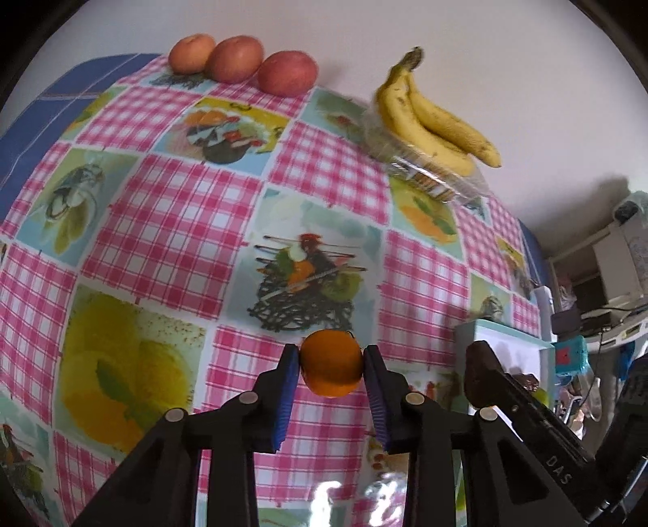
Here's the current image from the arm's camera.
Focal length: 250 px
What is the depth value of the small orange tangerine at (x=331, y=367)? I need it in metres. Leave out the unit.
0.107
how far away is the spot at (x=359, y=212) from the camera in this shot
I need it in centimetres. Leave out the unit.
22.2
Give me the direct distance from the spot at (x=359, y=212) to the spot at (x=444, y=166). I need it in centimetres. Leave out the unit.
12.4
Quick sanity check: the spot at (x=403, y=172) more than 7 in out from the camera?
yes
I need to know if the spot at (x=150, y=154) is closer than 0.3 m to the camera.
yes
